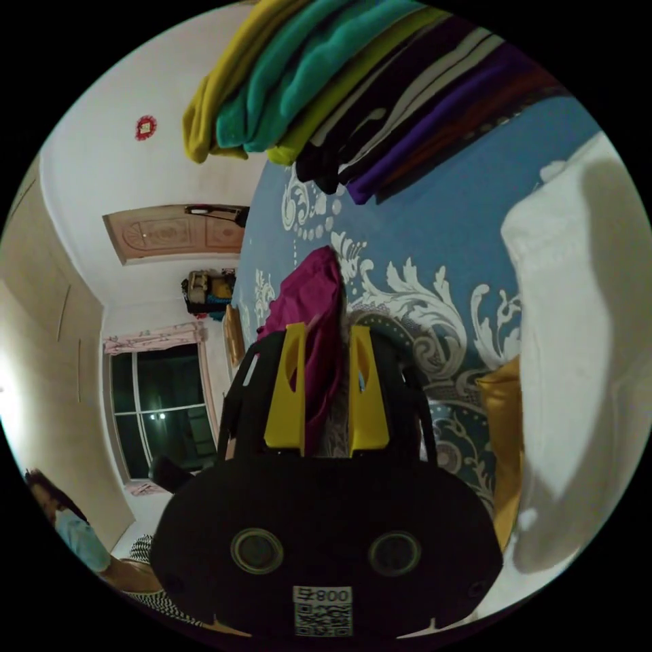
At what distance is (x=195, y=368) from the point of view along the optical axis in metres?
3.68

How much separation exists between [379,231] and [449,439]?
8.86 inches

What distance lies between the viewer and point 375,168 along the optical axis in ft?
0.40

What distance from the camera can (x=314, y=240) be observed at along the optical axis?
1.033 feet

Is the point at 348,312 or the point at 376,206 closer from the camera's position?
the point at 376,206

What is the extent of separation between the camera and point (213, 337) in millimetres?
3831

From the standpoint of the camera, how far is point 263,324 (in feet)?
2.33

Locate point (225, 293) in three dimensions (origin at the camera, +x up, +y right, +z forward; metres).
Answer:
(0.805, -2.068, 3.499)

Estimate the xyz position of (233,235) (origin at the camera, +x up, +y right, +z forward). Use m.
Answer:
(1.731, -1.687, 2.904)

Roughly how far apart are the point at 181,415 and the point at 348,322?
4755mm

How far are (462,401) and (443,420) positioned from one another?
2.9 centimetres

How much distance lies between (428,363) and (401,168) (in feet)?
0.61

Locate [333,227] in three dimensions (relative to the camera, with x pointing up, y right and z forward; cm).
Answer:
(15.9, 0.7, 26.3)

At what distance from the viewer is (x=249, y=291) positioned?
2.870 feet

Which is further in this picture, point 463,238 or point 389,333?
point 389,333

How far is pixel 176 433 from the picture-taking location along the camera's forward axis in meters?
3.03

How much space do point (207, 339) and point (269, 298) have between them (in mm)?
4025

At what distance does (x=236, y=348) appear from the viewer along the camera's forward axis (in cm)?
124.4

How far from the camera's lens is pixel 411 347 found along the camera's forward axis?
17.8 cm

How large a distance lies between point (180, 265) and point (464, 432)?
14.364ft

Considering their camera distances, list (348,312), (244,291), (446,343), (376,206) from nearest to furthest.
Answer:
1. (446,343)
2. (376,206)
3. (348,312)
4. (244,291)

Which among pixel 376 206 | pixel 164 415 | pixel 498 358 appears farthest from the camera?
pixel 164 415

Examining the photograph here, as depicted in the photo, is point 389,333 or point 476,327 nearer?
point 476,327
